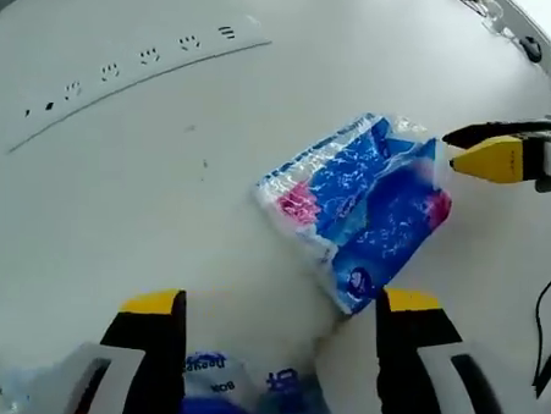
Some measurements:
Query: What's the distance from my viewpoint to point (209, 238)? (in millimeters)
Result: about 158 mm
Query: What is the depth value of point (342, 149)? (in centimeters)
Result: about 18.7 cm
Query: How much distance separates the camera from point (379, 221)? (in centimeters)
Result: about 17.0 cm
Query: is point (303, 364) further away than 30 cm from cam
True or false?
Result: false
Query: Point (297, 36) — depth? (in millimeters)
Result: about 236 mm
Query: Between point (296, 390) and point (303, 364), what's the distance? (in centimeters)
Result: about 2.0 cm
